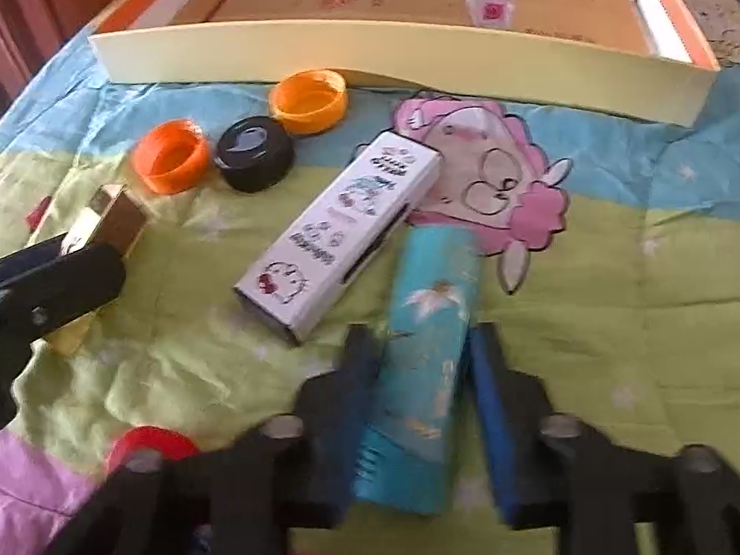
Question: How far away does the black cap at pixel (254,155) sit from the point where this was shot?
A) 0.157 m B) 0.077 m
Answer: A

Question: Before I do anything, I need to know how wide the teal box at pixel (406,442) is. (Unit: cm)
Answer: 1.9 cm

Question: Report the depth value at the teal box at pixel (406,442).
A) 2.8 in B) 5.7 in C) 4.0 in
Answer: C

